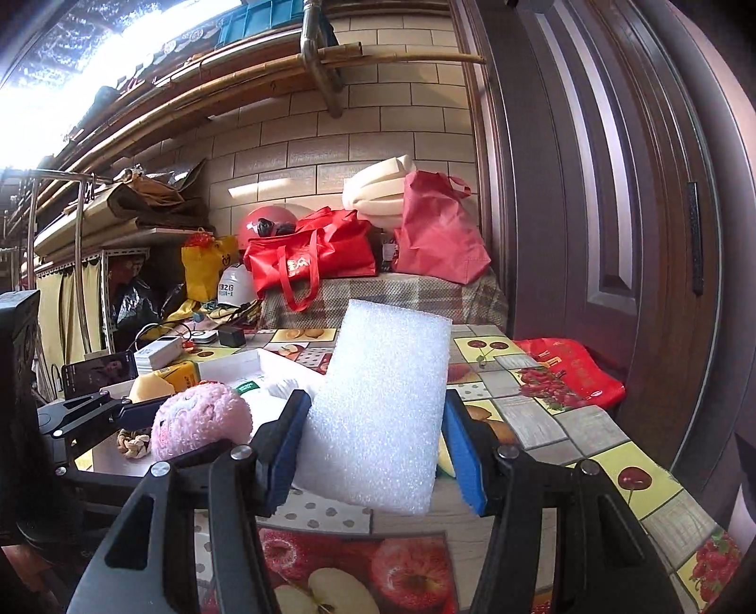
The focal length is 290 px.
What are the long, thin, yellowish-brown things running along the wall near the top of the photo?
Bamboo or wooden poles
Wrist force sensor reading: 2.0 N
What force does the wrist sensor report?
2.0 N
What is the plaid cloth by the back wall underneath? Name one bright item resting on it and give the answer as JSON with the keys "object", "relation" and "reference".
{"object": "red bag", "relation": "on", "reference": "plaid cloth"}
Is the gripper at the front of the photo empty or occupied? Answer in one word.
Occupied
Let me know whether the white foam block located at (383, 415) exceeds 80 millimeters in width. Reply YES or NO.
NO
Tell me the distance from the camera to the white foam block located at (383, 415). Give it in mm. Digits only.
105
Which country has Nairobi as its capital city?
Kenya
